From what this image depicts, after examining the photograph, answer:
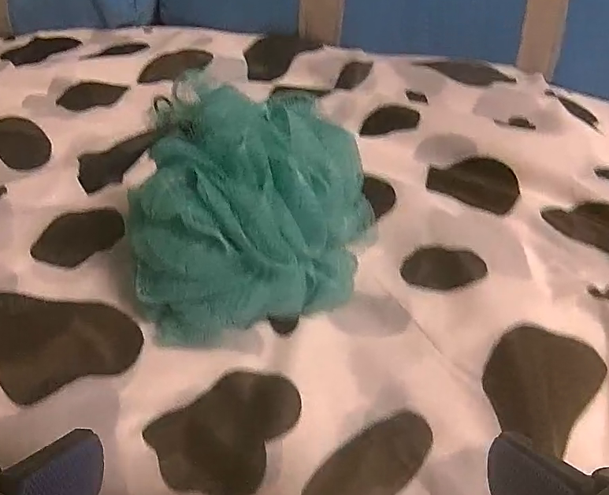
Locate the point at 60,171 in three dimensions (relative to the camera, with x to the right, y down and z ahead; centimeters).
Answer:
(-18.0, -5.9, 41.0)

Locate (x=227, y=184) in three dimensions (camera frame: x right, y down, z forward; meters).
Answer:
(-0.034, -0.028, 0.256)

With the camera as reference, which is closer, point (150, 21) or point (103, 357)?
point (103, 357)

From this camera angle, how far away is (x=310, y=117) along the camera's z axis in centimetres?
27.9

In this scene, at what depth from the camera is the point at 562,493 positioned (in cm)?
9.2

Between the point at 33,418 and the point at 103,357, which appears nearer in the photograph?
the point at 33,418

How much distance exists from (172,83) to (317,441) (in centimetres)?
37.1

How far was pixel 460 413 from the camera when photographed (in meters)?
0.26

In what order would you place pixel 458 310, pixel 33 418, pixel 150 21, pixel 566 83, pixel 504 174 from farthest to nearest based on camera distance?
pixel 150 21
pixel 566 83
pixel 504 174
pixel 458 310
pixel 33 418

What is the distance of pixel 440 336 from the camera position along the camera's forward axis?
0.974 feet

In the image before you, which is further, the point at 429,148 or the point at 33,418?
the point at 429,148

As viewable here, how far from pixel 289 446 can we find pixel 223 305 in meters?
0.07

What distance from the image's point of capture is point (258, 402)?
0.876 feet

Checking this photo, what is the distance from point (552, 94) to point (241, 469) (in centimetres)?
42.7

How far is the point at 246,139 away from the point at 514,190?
22.6cm

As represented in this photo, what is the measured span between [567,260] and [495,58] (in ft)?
0.90

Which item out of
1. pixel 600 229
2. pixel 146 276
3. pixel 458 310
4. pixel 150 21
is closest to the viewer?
pixel 146 276

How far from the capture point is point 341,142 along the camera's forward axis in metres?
0.28

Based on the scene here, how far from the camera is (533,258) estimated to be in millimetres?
357

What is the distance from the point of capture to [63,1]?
0.59m

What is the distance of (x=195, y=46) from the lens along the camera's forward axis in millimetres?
565

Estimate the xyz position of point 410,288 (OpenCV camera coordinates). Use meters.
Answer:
(0.059, 0.023, 0.323)

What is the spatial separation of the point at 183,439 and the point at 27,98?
14.30 inches
